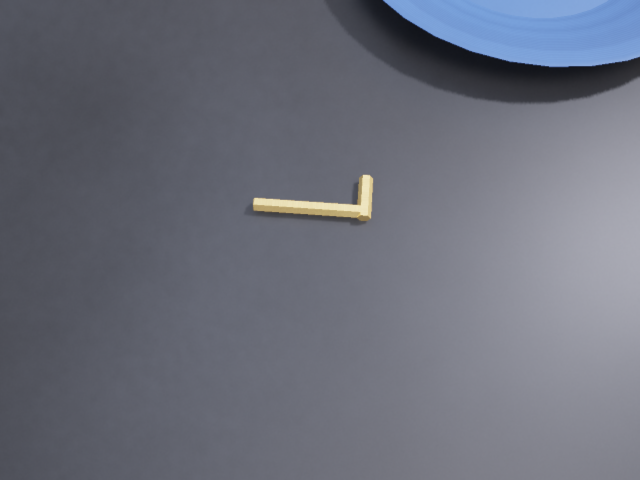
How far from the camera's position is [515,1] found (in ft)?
1.03

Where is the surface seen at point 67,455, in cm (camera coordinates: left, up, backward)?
(9.5, -8.1, -22.5)

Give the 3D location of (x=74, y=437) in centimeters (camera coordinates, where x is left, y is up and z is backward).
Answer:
(9.4, -7.6, -22.8)

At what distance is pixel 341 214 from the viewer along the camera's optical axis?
10.33 inches

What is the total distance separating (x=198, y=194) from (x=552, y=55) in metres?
0.18

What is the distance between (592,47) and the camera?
11.23 inches

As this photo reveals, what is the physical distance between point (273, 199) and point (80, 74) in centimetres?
12.6

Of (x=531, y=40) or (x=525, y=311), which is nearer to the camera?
(x=525, y=311)

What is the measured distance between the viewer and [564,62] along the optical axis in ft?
0.91

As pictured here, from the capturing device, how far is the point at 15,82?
299mm

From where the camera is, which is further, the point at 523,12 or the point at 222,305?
the point at 523,12

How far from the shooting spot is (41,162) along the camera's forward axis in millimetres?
279

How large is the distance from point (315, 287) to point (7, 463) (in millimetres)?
135

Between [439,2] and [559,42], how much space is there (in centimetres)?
6.3

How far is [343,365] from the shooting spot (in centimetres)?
23.8

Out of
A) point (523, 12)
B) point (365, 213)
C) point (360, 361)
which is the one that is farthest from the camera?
point (523, 12)

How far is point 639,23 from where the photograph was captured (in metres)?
0.29
